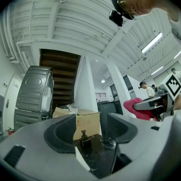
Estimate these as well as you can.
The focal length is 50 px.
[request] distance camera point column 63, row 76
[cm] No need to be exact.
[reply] 179 cm.
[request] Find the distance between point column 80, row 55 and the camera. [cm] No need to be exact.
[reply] 137 cm.
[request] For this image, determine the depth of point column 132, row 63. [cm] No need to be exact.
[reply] 209 cm.
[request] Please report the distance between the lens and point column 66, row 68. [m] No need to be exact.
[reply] 1.64 m.
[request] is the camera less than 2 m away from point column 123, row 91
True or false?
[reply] True.
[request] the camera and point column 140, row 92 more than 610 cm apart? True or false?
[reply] False.
